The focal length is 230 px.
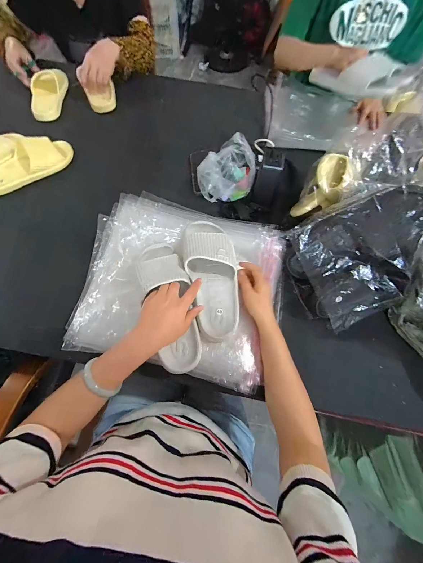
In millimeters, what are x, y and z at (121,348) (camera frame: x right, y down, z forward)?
(-145, 108, 369)

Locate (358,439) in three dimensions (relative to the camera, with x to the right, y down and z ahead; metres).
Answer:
(0.586, 0.633, 0.912)

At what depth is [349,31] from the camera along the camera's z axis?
762 mm

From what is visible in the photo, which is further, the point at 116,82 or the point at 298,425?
the point at 116,82

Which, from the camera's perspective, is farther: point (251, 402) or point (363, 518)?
point (363, 518)

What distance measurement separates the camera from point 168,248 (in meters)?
0.52

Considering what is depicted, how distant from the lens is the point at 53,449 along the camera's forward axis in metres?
0.32

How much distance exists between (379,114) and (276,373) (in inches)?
36.24

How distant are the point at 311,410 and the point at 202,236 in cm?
38.5

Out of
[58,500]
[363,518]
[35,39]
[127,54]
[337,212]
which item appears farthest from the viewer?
[363,518]

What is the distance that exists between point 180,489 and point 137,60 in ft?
3.83

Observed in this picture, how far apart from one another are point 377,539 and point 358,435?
58.4cm

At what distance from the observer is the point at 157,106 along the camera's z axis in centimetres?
84.2

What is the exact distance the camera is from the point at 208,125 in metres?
0.86

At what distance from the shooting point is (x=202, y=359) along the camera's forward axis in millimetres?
437

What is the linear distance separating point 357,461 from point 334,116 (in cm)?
133.6

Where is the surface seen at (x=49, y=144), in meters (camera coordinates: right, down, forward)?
(-0.456, -0.387, 0.643)

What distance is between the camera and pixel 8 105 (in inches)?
37.79

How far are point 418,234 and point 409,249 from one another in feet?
0.09

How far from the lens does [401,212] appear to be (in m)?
0.38

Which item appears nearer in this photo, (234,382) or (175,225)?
(234,382)

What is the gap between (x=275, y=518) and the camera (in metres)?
0.26

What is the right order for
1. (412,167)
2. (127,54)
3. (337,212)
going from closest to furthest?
(337,212)
(412,167)
(127,54)
